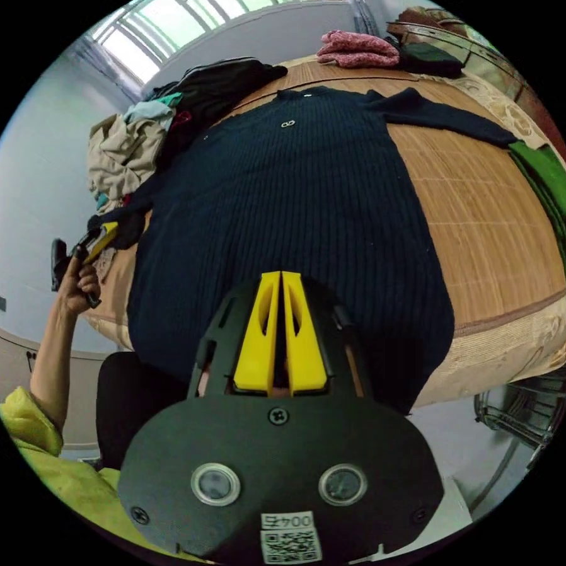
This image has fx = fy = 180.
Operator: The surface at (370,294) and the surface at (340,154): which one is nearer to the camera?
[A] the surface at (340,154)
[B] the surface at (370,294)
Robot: B
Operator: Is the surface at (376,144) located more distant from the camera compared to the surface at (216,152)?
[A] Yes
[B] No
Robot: B
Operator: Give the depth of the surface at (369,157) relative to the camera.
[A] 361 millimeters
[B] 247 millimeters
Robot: B
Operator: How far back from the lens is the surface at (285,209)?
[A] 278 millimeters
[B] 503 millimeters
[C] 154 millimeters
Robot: A
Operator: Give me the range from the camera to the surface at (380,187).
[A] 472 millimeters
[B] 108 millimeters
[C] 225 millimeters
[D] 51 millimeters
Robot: C
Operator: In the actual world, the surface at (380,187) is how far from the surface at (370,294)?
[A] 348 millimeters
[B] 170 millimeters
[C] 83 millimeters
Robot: B
